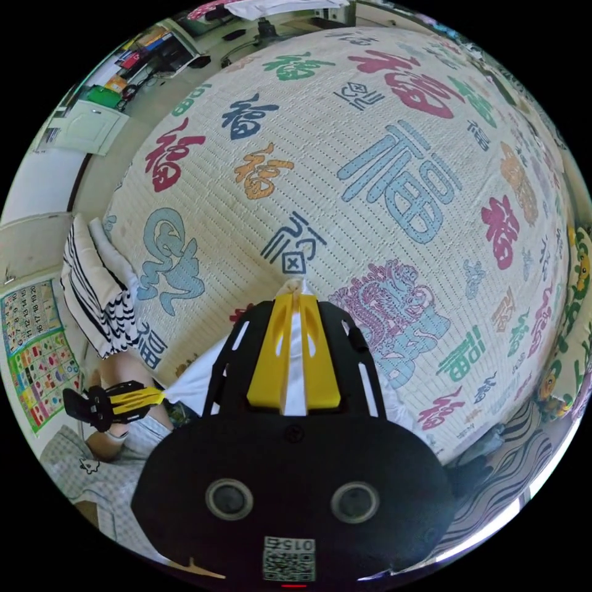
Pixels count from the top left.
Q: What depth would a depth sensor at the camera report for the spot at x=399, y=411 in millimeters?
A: 195 millimetres.
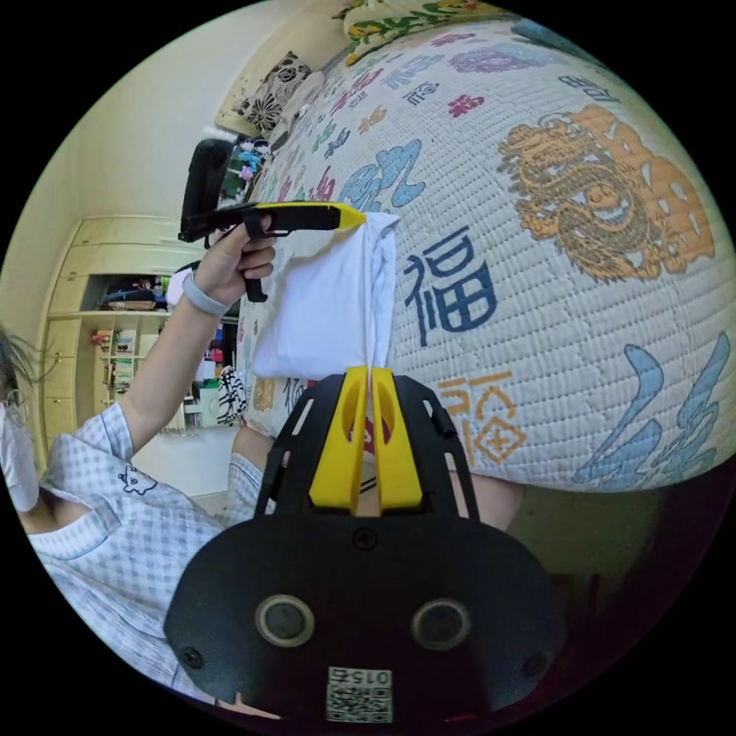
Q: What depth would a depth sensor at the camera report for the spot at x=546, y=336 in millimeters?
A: 99 millimetres.
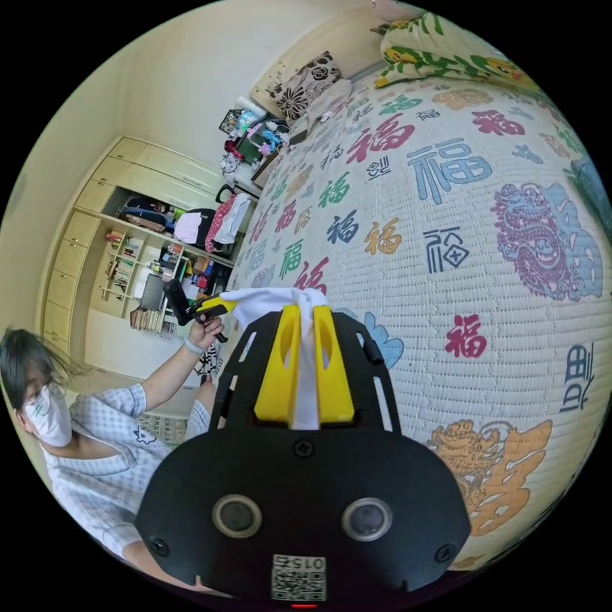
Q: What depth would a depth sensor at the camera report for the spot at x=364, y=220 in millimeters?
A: 285 millimetres.
